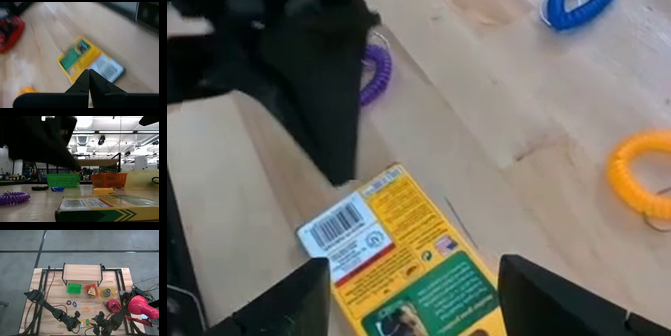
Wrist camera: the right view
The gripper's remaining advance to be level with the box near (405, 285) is 105 millimeters.
